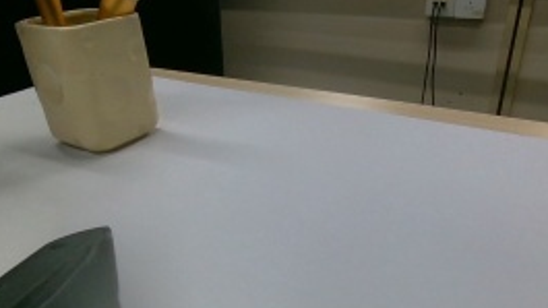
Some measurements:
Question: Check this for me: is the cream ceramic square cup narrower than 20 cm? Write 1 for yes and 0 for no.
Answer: 1

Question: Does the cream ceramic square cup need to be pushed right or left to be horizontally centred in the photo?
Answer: right

